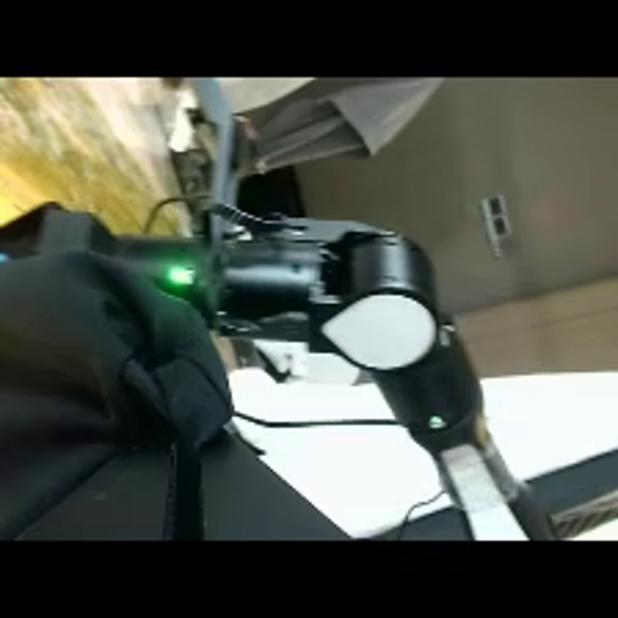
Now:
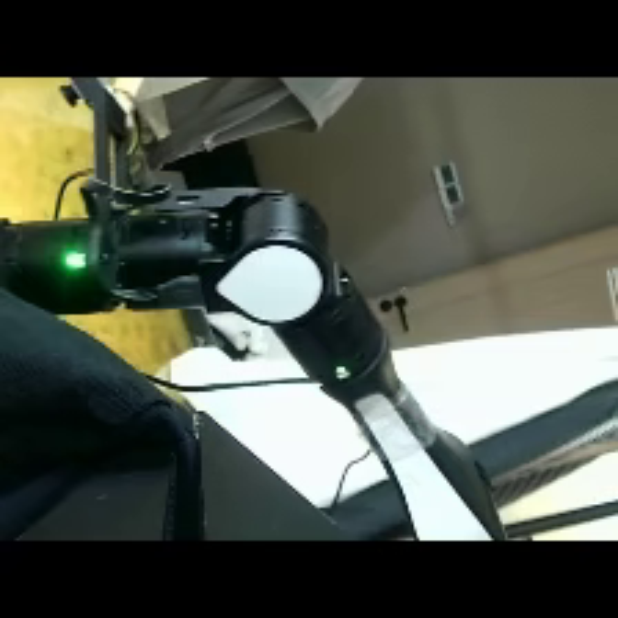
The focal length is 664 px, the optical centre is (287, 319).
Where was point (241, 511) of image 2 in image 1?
on the gripper
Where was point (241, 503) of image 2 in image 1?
on the gripper
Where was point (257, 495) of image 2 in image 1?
on the gripper
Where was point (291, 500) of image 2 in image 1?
on the gripper
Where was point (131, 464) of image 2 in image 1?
on the gripper
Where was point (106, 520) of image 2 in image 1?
on the gripper
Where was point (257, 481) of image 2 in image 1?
on the gripper
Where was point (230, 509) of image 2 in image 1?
on the gripper
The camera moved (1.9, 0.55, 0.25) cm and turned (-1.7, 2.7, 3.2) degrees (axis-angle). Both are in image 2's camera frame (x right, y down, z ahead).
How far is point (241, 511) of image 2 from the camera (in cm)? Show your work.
In image 1: it moves with the camera, so can't triangulate
Estimated depth ≈ 10.8 cm
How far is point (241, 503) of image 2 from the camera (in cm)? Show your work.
In image 1: it moves with the camera, so can't triangulate
Estimated depth ≈ 11.1 cm
